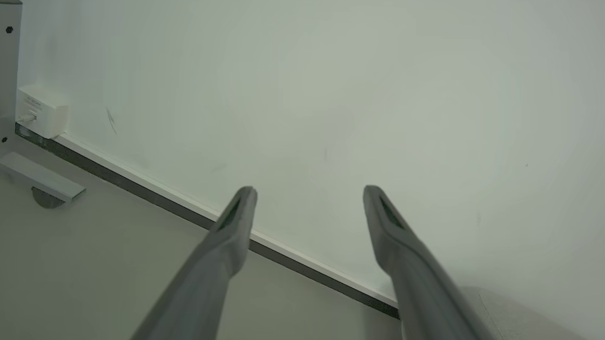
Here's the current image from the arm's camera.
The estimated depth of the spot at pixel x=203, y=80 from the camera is 560 millimetres.
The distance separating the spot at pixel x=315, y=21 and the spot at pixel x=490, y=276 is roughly 842 millimetres.
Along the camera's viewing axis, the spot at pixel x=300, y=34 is 509 millimetres out.
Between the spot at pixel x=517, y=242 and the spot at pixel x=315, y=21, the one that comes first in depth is the spot at pixel x=315, y=21.
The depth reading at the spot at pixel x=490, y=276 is 761 millimetres.
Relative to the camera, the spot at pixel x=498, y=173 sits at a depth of 610 millimetres.
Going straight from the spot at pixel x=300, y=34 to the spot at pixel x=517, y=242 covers 771 millimetres.
